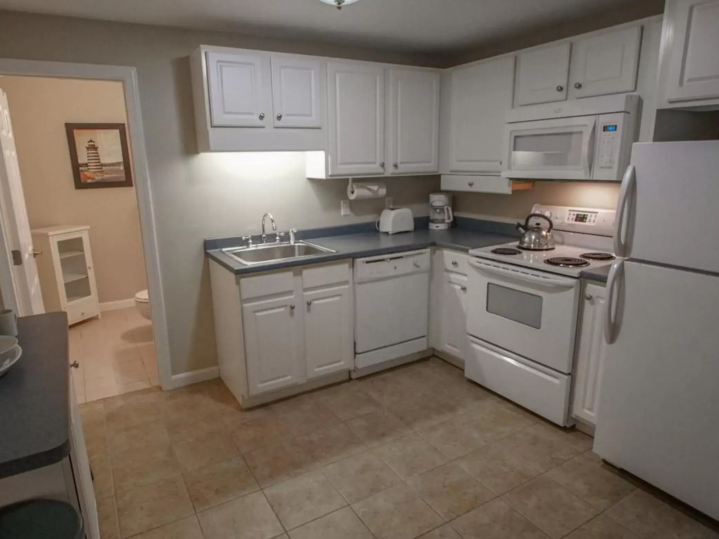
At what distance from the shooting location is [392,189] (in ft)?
12.8

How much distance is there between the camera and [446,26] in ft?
9.95

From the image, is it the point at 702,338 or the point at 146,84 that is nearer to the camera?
the point at 702,338

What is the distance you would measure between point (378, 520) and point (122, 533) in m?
1.10

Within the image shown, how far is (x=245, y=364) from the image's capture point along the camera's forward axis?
112 inches

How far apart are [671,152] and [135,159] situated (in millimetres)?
2796

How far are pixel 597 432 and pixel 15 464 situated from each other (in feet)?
7.95

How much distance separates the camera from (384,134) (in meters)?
3.43

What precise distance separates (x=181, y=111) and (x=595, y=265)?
2.60 m

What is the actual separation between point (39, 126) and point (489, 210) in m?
4.11

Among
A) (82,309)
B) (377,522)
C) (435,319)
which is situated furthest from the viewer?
(82,309)

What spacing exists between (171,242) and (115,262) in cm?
227

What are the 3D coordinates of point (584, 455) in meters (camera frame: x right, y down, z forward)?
(1.18, 0.98, 2.50)

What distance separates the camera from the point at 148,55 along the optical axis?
2.82 m

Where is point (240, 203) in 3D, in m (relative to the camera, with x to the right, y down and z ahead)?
(-0.82, -0.45, 3.26)

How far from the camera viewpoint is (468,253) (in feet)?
10.2

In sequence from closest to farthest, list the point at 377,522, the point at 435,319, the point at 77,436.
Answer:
the point at 77,436, the point at 377,522, the point at 435,319

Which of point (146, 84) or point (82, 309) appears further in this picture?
point (82, 309)

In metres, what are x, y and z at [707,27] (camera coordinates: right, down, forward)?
(1.47, -1.02, 2.08)

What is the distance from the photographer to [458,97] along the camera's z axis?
3506mm

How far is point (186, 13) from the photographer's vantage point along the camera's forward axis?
2614 mm

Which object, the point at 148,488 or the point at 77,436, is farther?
the point at 148,488

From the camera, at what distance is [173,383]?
3.23 metres
